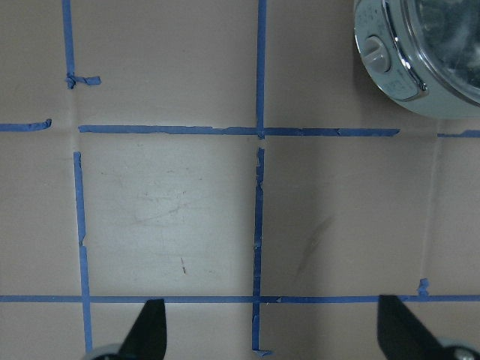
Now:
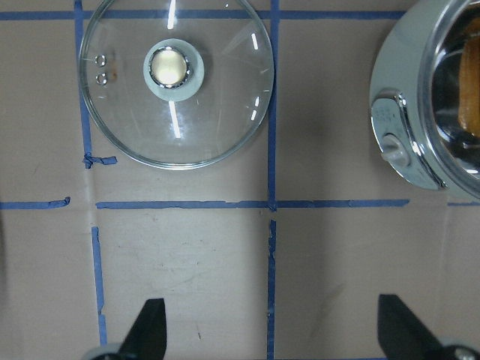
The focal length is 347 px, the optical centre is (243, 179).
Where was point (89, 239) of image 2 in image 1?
[71, 165]
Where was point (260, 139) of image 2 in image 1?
[249, 62]
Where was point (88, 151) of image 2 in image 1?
[71, 70]
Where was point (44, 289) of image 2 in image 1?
[23, 218]
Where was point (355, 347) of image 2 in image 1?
[343, 284]
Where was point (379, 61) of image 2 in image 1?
out of view
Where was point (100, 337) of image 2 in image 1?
[80, 270]
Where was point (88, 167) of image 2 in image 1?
[71, 87]
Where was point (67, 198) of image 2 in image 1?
[49, 120]
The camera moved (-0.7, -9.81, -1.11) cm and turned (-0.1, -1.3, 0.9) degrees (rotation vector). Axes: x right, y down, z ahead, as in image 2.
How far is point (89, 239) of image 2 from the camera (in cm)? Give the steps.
Same point in image 1: (71, 165)
Lens distortion: small
Without the rotation = (71, 165) rotated by (0.1, 1.3, -0.9) degrees = (80, 167)
Parallax in y = 167 - 239 = -72 px
Pixels from centre = 167 - 179 = -12 px
Depth = (focal length · move down - pixels from centre · move ahead) / parallax = (347 · (-9.81) - (-12) · (-1.11)) / (-72) = (-3404.07 - 13.32) / (-72) = -3417.39 / (-72) = 47.5 cm
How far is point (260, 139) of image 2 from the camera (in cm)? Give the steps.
Same point in image 1: (249, 62)
Lens distortion: small
Without the rotation = (249, 62) rotated by (0.1, 1.3, -0.9) degrees = (255, 61)
Parallax in y = 61 - 139 = -78 px
Pixels from centre = 61 - 179 = -118 px
Depth = (focal length · move down - pixels from centre · move ahead) / parallax = (347 · (-9.81) - (-118) · (-1.11)) / (-78) = (-3404.07 - 130.98) / (-78) = -3535.05 / (-78) = 45.3 cm
